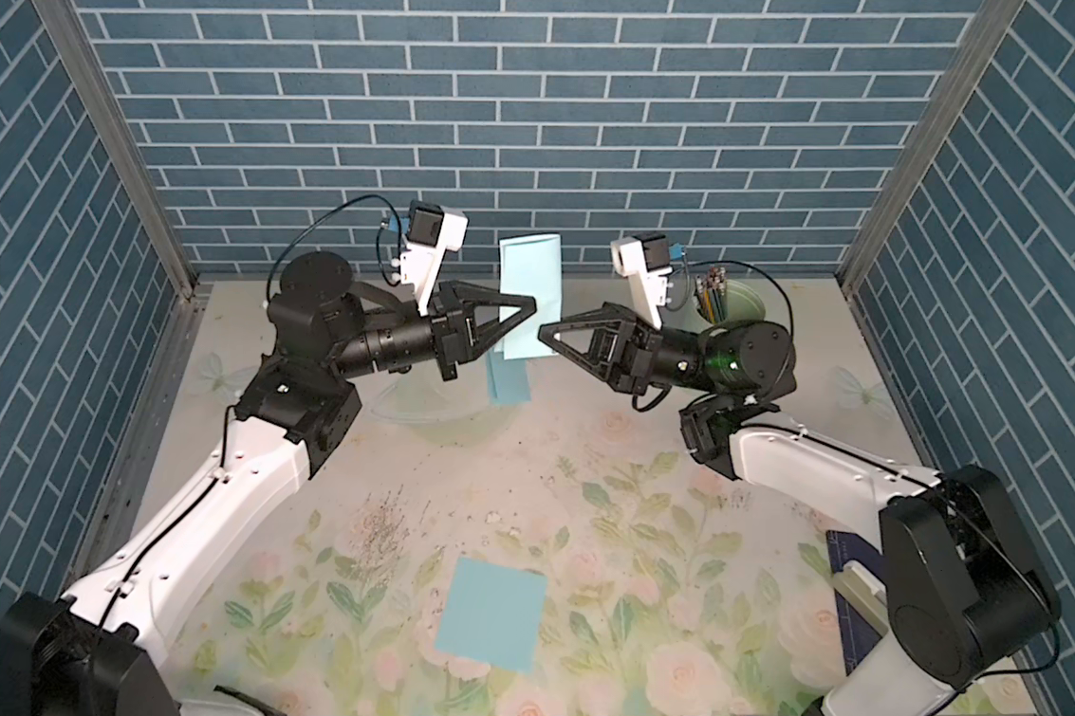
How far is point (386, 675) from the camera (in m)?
0.818
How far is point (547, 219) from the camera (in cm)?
116.7
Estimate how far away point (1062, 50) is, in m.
0.810
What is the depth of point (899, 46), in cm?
94.8
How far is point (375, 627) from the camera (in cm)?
85.5
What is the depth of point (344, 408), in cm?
57.5
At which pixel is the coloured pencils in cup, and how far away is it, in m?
(709, 289), 0.981 m
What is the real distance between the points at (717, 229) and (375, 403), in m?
0.641
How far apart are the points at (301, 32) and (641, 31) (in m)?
0.452
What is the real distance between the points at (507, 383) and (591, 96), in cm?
44.0
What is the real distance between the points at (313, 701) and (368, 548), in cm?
18.7
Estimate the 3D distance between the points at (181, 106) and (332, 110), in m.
0.218
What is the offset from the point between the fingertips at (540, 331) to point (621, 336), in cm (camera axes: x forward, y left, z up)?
-0.7, -7.7, -0.5
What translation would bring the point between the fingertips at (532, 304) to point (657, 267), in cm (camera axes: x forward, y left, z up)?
0.6, -11.6, 3.5
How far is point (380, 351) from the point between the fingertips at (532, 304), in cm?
14.6
